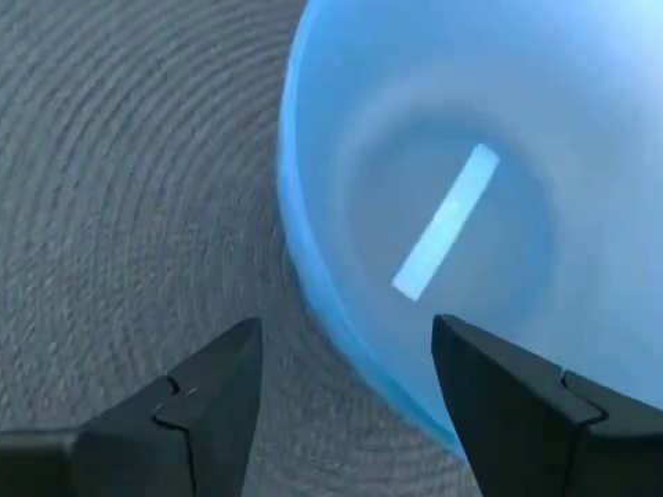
Tell me how far into the scene point <242, 47> sits, measured from the camera. (in cm)

16.7 cm

Determine whether point <192, 311> is positioned farther from the camera than point <561, 102>.

no

I need to know: is point <83, 290> over 32 cm from the camera?

no

Tell me if the pale strip at <450, 222> is nearer to the camera than 7 cm.

no

